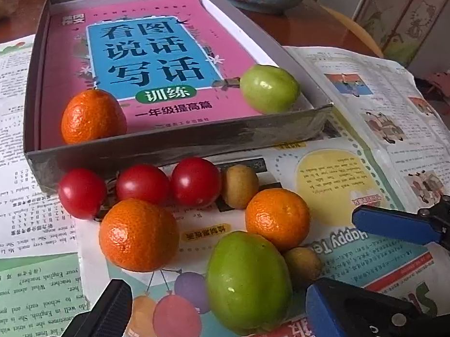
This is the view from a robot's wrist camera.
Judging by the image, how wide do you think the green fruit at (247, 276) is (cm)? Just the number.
4.0
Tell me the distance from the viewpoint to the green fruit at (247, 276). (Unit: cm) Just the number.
13.3
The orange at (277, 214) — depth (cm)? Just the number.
16.6
